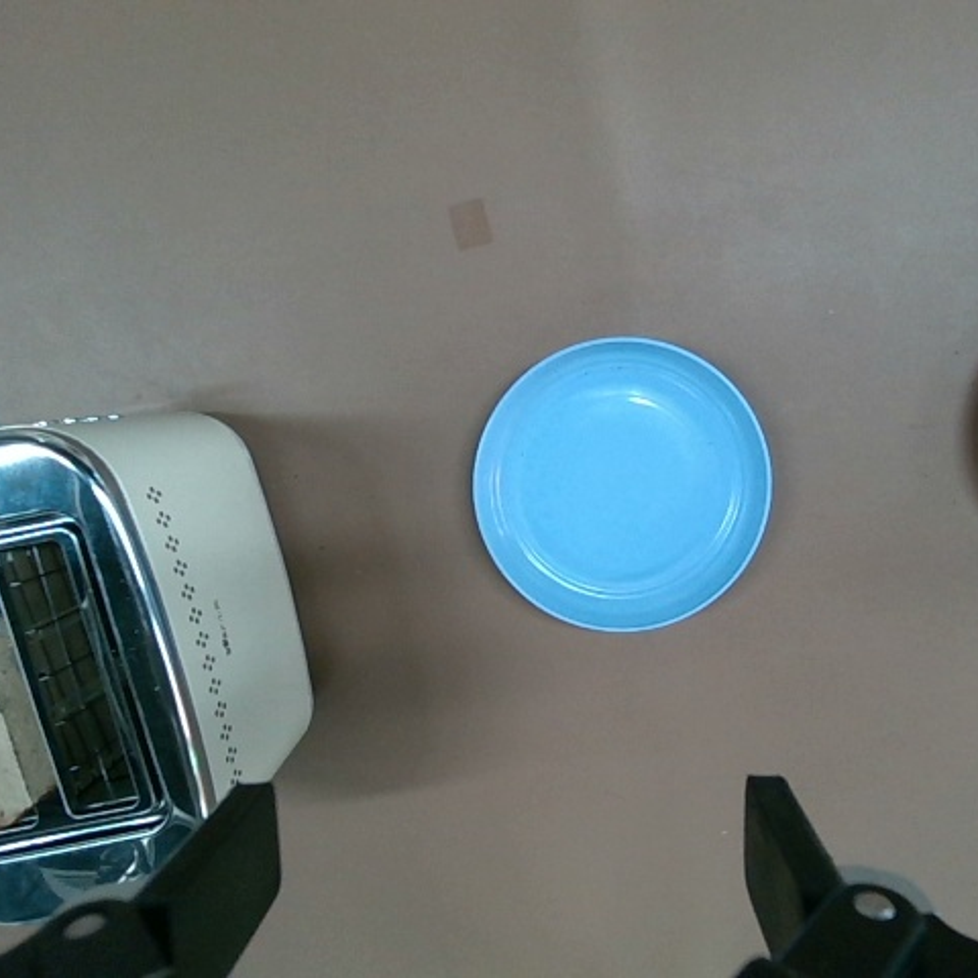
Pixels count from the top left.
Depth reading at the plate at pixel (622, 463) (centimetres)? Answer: 54.1 cm
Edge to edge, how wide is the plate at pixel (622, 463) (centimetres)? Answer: 20.0 cm
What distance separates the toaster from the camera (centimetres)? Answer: 36.9 cm
